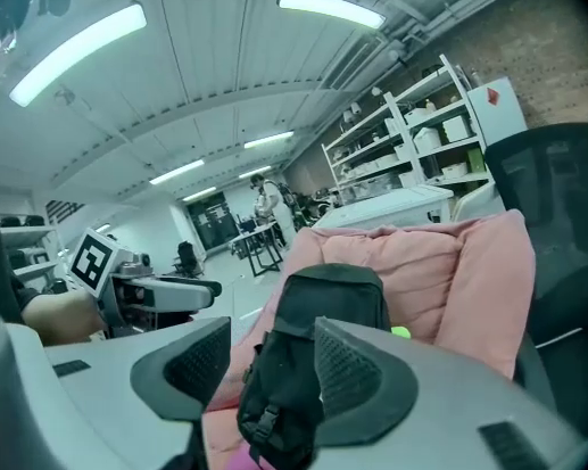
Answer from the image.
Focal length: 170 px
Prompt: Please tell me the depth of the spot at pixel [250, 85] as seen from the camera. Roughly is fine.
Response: around 2.2 m

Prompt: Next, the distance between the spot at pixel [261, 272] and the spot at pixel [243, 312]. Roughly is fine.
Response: around 1.1 m

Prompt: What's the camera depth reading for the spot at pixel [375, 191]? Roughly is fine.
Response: around 3.1 m

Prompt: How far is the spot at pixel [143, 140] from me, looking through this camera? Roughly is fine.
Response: around 2.0 m

